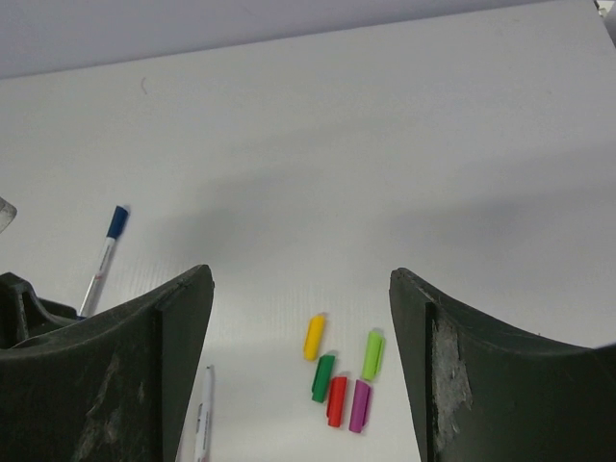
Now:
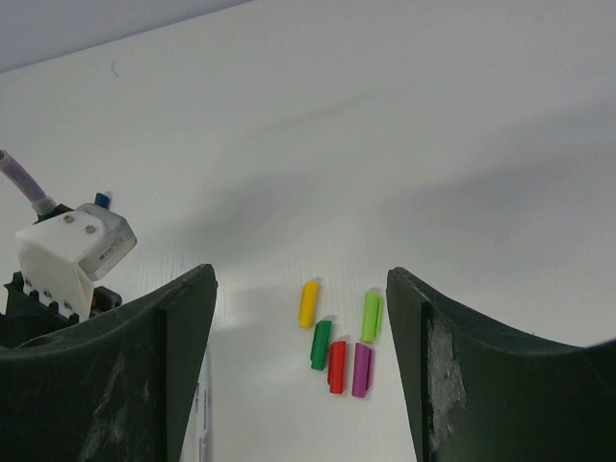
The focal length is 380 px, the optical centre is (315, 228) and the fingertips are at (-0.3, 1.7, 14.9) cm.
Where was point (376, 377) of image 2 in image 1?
[373, 414]
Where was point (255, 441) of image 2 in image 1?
out of view
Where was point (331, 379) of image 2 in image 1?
[330, 413]
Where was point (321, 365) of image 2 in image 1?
[322, 398]
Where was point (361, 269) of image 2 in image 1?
[363, 305]
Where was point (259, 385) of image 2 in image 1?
[260, 412]
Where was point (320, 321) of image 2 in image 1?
[323, 356]
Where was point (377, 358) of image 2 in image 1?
[375, 396]
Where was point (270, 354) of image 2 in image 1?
[273, 382]
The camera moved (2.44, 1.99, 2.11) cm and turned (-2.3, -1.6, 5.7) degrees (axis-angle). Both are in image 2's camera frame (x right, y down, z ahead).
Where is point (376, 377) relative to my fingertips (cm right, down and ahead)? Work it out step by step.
Same point in image 1: (373, 414)
Lens distortion: small
Without the rotation = (373, 414) rotated by (2.3, 1.6, -5.7) degrees = (400, 389)
Disparity in x = 400 - 376 = 24 px
Pixels from centre = 400 - 315 = 85 px
Depth = (focal length * move right - pixels from centre * move ahead) / disparity = (380 * 2.44 - 85 * 2.11) / 24 = (927.2 - 179.35) / 24 = 747.85 / 24 = 31.2 cm
Right of the camera ~ 5.1 cm
Down from the camera ~ 12.4 cm
From the fingertips = (right, down, depth) - fingertips = (5.1, 12.4, 31.2) - (-0.3, 1.7, 14.9) = (5.4, 10.7, 16.3) cm
Would closing now pinch that exact spot? no
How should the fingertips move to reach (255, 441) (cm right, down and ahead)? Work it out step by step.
Same point in image 1: out of view, so can't triangulate
Estimated depth ~ 31.1 cm
Right of the camera ~ -5.0 cm
Down from the camera ~ 17.6 cm
From the fingertips = (right, down, depth) - fingertips = (-5.0, 17.6, 31.1) - (-0.3, 1.7, 14.9) = (-4.7, 15.9, 16.2) cm
Would closing now pinch that exact spot? no
